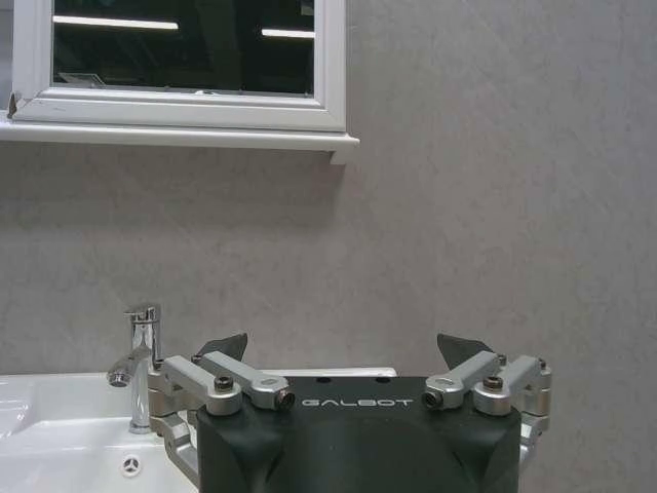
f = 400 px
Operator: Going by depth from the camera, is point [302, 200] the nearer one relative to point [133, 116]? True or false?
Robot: false
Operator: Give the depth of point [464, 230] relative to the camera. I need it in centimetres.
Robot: roughly 73.0 centimeters
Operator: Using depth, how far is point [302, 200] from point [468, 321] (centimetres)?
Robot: roughly 37.3 centimeters
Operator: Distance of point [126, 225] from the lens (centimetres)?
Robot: roughly 66.9 centimeters
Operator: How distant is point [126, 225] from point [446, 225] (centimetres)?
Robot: roughly 55.8 centimeters
